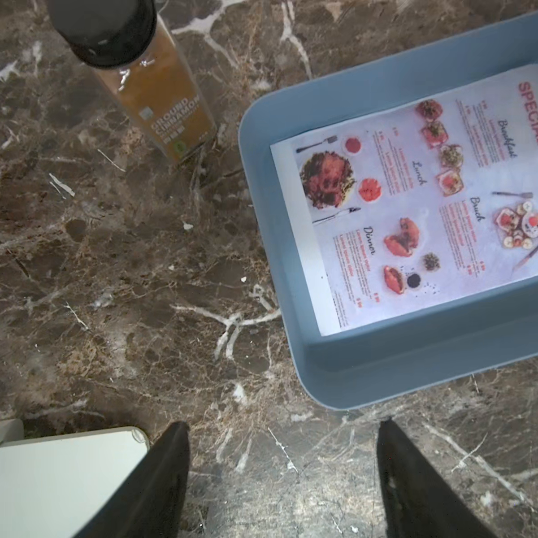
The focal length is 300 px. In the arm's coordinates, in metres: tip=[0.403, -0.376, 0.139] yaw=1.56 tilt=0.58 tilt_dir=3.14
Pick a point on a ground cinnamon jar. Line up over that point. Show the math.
Ground cinnamon jar: pixel (151, 89)
Where the gripper would land: (282, 363)
Error right in the picture ≈ -0.068 m
Error up in the picture ≈ 0.143 m
Picture right, in the arm's axes = (cos(yaw), sin(yaw)) = (cos(1.56), sin(1.56)) = (0.011, 1.000)
Picture up, in the arm's axes = (-sin(yaw), cos(yaw)) = (-1.000, 0.011)
Move = error right × picture right + error up × picture up = -0.068 × (0.011, 1.000) + 0.143 × (-1.000, 0.011) = (-0.144, -0.066) m
Target = tip + move = (0.403, -0.376) + (-0.144, -0.066) = (0.259, -0.442) m
Distance to move = √((-0.144)² + (-0.066)²) = 0.158 m
Lined up before moving (within 0.02 m)? 0.158 ≥ 0.02, so no
